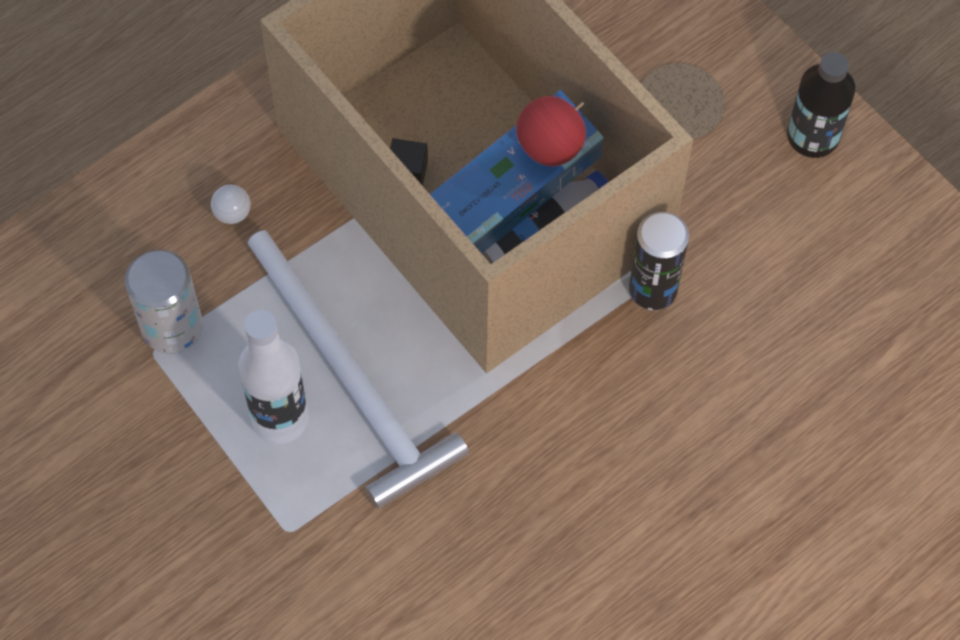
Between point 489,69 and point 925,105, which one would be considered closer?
point 489,69

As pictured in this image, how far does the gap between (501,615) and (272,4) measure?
1.380 m

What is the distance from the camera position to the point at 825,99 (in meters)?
2.230

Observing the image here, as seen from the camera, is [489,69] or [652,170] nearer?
[652,170]

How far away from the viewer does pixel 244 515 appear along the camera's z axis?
2.148 meters

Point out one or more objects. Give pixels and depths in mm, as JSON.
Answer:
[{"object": "ball", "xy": [230, 204], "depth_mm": 2256}]

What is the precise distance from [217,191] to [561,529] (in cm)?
52.6

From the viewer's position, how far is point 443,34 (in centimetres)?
239.3

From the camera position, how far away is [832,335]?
223.8 centimetres

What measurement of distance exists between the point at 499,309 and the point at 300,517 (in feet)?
0.985

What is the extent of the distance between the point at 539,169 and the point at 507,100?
0.706 feet

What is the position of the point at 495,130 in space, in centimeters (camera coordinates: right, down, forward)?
(1.7, -21.2, 233.9)

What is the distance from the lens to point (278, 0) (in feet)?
10.479

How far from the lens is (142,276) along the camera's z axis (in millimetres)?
2127

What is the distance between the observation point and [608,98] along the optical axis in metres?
2.168

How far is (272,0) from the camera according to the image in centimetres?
319.4

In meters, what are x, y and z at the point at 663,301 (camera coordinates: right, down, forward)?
(0.196, -0.020, 2.227)

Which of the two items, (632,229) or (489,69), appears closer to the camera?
(632,229)
